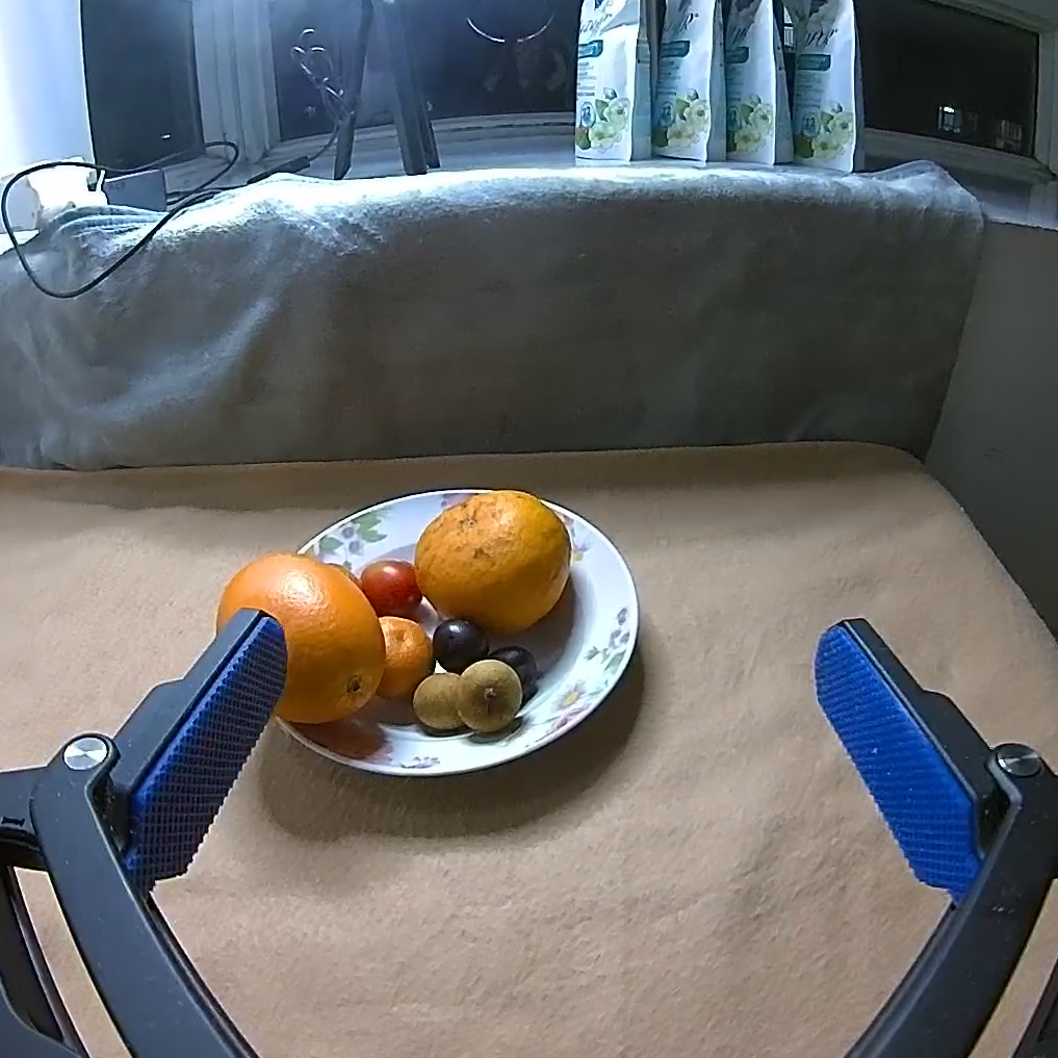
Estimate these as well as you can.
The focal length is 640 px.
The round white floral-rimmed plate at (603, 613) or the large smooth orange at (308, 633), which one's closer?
The large smooth orange.
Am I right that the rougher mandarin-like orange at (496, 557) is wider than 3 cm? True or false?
True.
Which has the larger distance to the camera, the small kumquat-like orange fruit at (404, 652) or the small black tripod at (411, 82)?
The small black tripod.
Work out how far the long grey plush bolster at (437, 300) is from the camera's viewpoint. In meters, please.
Roughly 0.364 m.
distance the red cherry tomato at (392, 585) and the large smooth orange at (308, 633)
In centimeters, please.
Roughly 9.8 cm.
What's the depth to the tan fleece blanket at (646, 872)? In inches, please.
Roughly 7.5 in.
